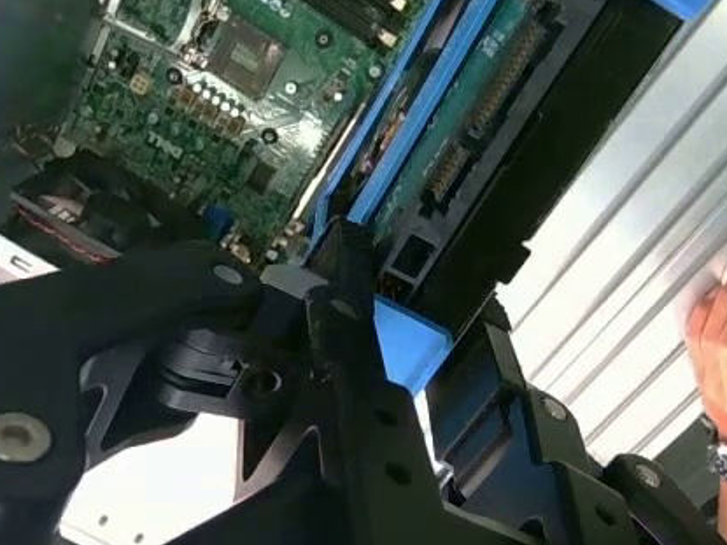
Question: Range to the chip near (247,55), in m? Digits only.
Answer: 0.456

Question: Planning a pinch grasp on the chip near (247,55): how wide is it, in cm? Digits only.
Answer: 4.3

